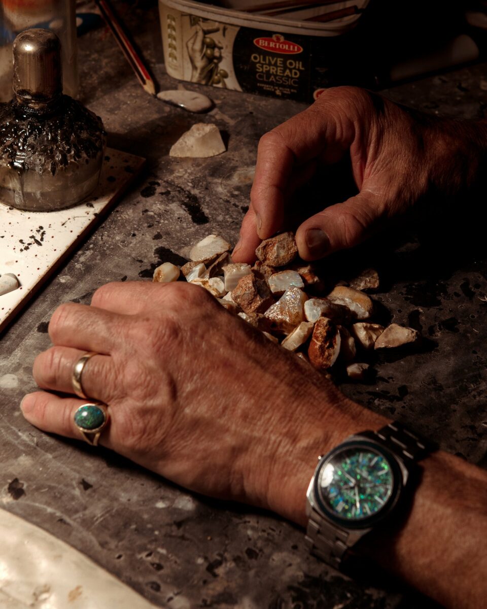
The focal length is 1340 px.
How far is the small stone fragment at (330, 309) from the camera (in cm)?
68.8
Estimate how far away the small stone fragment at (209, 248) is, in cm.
74.0
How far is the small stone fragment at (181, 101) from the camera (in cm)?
87.5
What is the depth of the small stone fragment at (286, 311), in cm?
69.3
